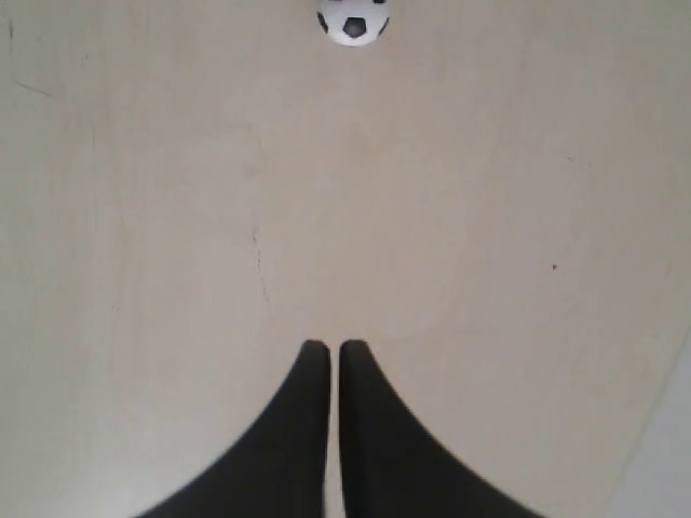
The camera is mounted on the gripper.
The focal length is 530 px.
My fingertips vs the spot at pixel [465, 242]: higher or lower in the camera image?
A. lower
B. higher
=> A. lower
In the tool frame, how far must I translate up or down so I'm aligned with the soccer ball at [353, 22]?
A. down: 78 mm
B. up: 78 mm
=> B. up: 78 mm
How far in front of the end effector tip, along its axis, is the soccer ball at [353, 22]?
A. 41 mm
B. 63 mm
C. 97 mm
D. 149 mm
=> D. 149 mm
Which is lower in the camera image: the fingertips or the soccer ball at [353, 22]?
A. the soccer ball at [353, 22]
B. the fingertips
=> B. the fingertips
